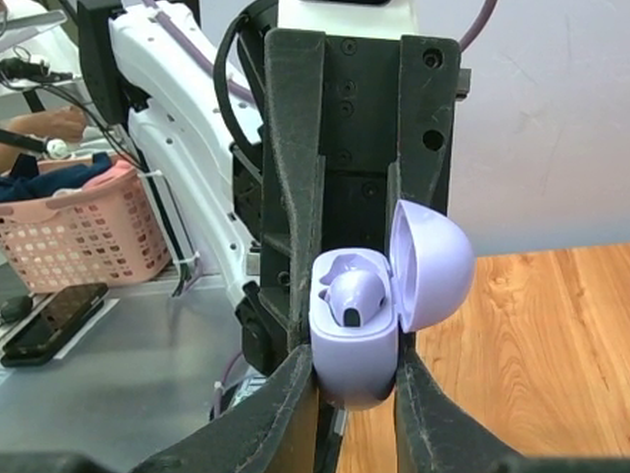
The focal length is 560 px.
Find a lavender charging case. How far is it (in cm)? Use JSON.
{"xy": [372, 297], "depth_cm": 12.2}
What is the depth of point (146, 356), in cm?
69.8
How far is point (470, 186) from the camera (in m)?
0.759
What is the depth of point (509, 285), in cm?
70.3
